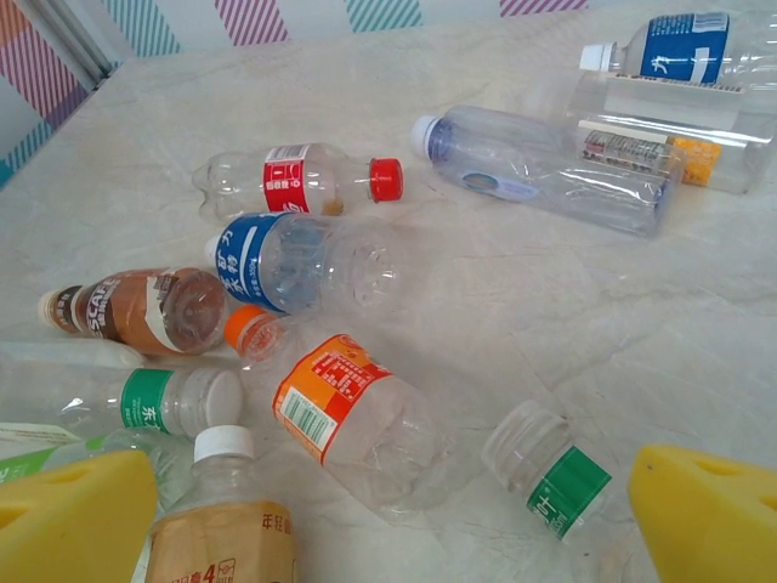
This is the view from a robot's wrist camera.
<question>need width of the white-capped brownish bottle at (163,312)
(A) 52 mm (B) 89 mm</question>
<answer>A</answer>
<question>I'm wondering how far the blue-labelled bottle at (284,261) is from the white-capped brownish bottle at (163,312).
(A) 79 mm (B) 165 mm (C) 114 mm</question>
<answer>A</answer>
<question>What's the range from the camera to the blue-labelled bottle at (284,261)?
(A) 286 mm (B) 481 mm</question>
<answer>A</answer>
<question>Camera distance of the white-capped brownish bottle at (163,312)?
(A) 412 mm (B) 285 mm (C) 197 mm (D) 595 mm</question>
<answer>B</answer>
